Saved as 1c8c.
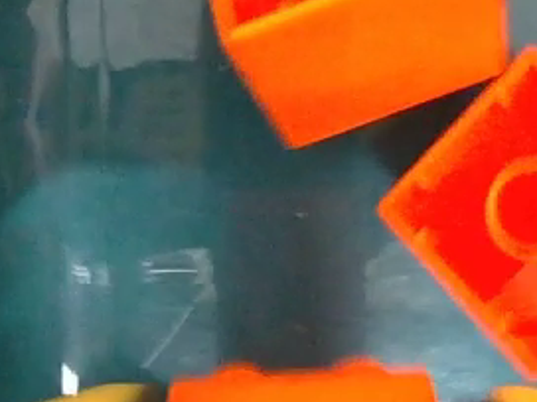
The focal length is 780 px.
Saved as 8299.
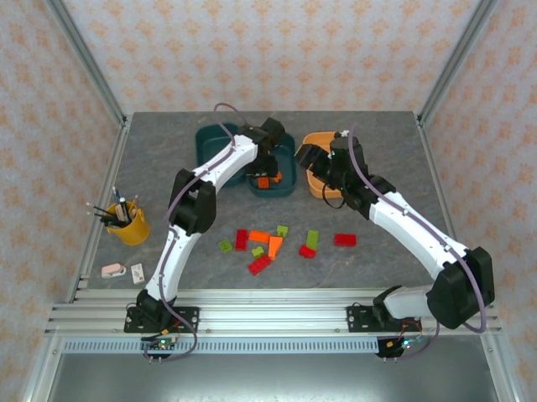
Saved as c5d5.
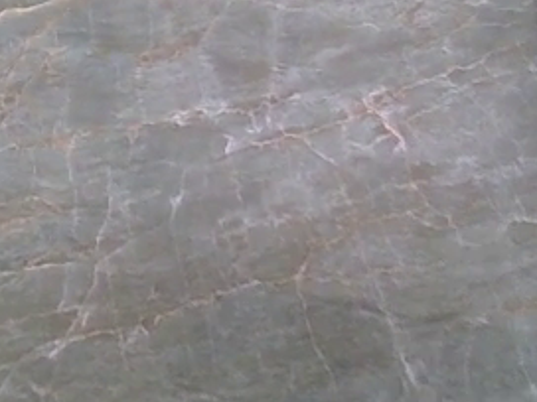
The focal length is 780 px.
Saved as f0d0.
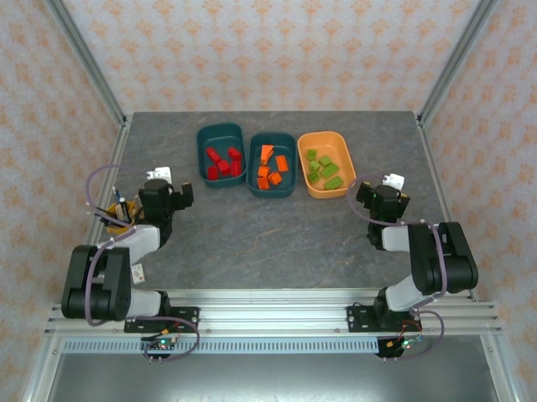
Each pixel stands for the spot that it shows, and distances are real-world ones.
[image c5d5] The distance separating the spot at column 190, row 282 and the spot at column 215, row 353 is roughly 2.0 cm.
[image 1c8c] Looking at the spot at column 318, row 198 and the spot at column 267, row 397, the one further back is the spot at column 318, row 198.
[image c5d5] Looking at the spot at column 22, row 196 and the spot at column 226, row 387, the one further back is the spot at column 22, row 196.
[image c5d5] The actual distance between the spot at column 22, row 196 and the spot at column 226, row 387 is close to 8.0 cm.
